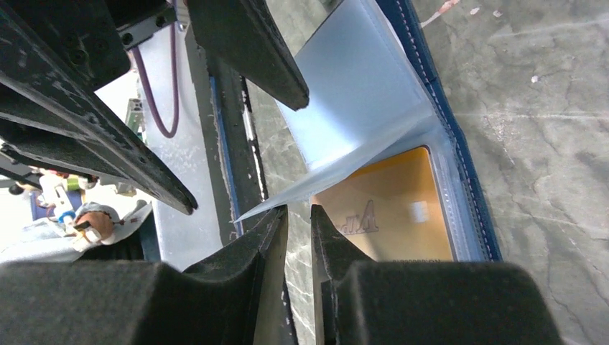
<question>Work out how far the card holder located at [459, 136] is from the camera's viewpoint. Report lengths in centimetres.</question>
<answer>Approx. 12.8 centimetres</answer>
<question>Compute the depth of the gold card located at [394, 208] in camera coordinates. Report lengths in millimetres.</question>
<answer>Approx. 146 millimetres</answer>
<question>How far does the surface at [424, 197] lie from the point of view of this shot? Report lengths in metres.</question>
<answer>Approx. 0.133 metres</answer>
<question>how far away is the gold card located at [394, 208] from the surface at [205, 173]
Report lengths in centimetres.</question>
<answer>Approx. 29.9 centimetres</answer>
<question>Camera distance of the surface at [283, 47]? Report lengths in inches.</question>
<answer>Approx. 5.3 inches</answer>
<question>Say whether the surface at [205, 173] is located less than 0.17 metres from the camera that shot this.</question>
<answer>Nope</answer>
